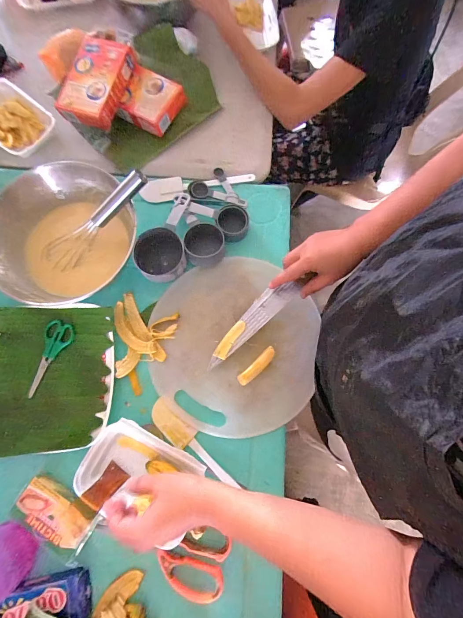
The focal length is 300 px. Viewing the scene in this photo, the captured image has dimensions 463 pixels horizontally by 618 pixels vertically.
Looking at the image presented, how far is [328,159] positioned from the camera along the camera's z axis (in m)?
0.922

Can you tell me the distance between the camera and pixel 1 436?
0.483 meters

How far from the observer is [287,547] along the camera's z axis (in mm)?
312

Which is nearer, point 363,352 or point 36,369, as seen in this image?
point 363,352

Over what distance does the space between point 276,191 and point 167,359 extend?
383 mm

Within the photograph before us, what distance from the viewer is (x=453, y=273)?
0.651ft

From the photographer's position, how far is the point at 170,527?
1.121 feet

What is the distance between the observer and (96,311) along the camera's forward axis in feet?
1.712

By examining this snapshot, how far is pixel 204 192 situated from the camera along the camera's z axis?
0.585m

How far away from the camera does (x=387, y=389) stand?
212 millimetres

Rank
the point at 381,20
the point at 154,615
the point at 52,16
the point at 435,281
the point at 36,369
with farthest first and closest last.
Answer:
1. the point at 52,16
2. the point at 381,20
3. the point at 36,369
4. the point at 154,615
5. the point at 435,281

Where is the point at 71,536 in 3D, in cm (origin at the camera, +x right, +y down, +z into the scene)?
(-22.6, 32.1, 43.0)

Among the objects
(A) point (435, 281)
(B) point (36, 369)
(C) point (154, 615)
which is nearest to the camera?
(A) point (435, 281)

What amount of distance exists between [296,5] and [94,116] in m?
1.094

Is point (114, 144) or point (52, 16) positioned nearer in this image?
point (114, 144)

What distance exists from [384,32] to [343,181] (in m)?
0.377

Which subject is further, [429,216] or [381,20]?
[381,20]

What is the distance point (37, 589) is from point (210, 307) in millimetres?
472

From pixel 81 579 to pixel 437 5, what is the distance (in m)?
1.166

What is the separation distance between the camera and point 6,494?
476 millimetres

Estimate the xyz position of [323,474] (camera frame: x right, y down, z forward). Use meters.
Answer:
(0.340, 0.608, 1.123)

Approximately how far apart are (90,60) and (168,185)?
0.918 ft

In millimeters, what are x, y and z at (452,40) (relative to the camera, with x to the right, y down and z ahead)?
(1189, -1440, 1638)
